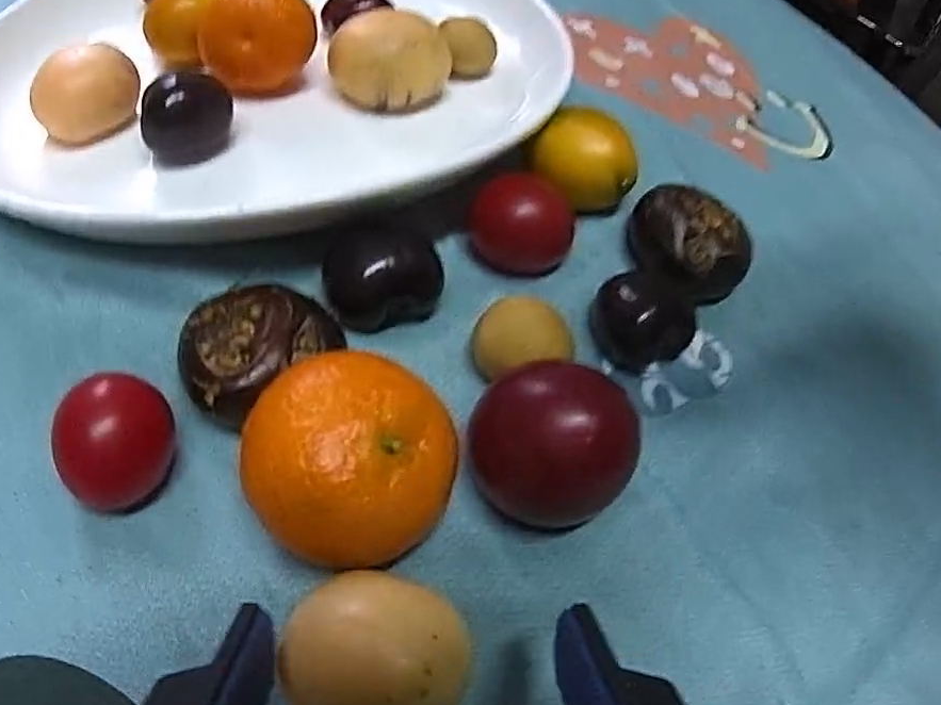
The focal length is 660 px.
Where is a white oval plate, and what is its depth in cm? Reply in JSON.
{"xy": [303, 160], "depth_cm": 20.3}
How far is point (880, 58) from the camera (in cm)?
66.4
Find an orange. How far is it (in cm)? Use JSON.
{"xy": [350, 448], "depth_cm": 12.0}
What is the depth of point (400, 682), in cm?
10.7
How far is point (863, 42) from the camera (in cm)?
67.4
